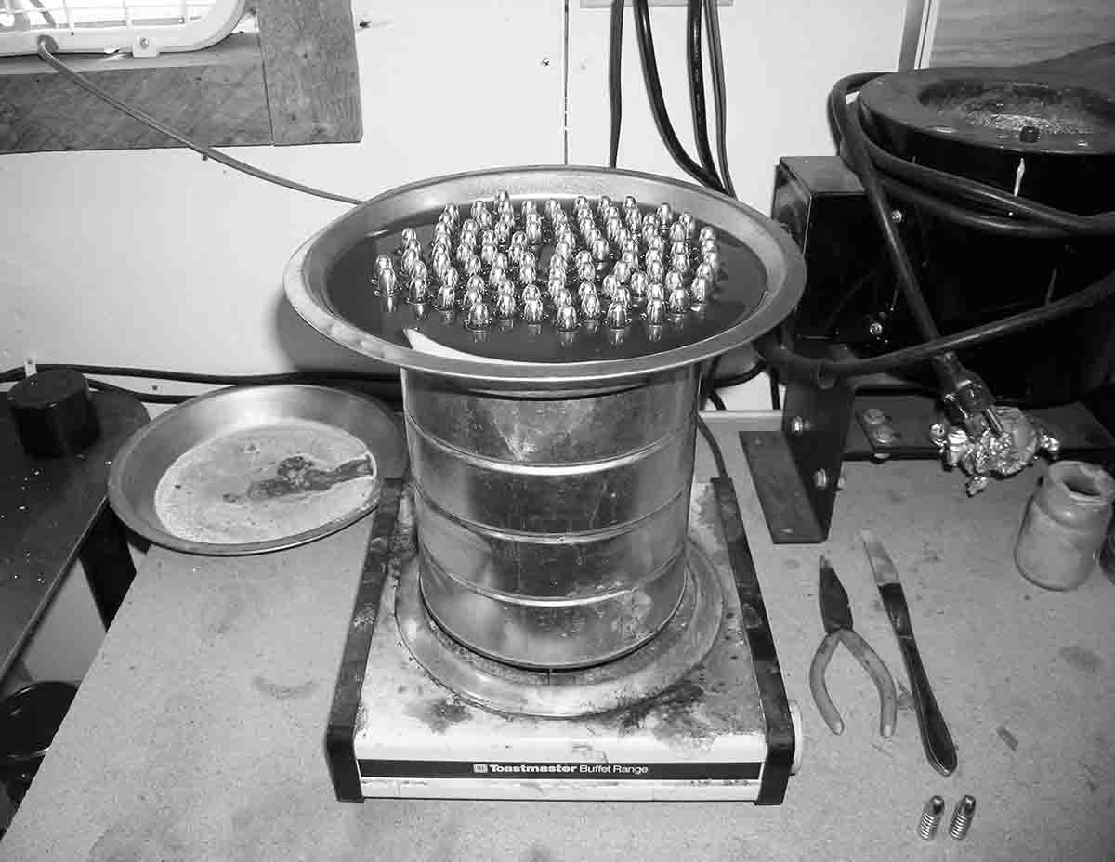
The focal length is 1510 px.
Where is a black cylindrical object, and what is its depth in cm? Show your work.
Location: (54, 412)
Edges: (29, 377), (80, 450)
Apparent size = sqrt((80 - 29)^2 + (450 - 377)^2) = 89 px
Actual size: about 6.8 cm
Depth = focal length * actual size / apparent size = 1510 * 6.8 / 89 = 115.4 cm
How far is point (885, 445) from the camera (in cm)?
106.4
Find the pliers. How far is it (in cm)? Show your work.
Location: (857, 648)
Edges: (820, 559), (883, 735)
Apparent size = sqrt((883 - 820)^2 + (735 - 559)^2) = 187 px
Actual size: about 12.0 cm
Depth = focal length * actual size / apparent size = 1510 * 12.0 / 187 = 96.9 cm
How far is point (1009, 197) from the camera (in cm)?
88.0
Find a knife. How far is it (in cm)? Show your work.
Location: (911, 659)
Edges: (869, 529), (949, 773)
Apparent size = sqrt((949 - 869)^2 + (773 - 529)^2) = 257 px
Actual size: about 16.2 cm
Depth = focal length * actual size / apparent size = 1510 * 16.2 / 257 = 95.2 cm
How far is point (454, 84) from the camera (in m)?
1.14
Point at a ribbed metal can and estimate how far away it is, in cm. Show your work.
Location: (552, 513)
Edges: (434, 618), (697, 384)
Apparent size = sqrt((697 - 434)^2 + (618 - 384)^2) = 352 px
Actual size: about 20.0 cm
Depth = focal length * actual size / apparent size = 1510 * 20.0 / 352 = 85.8 cm
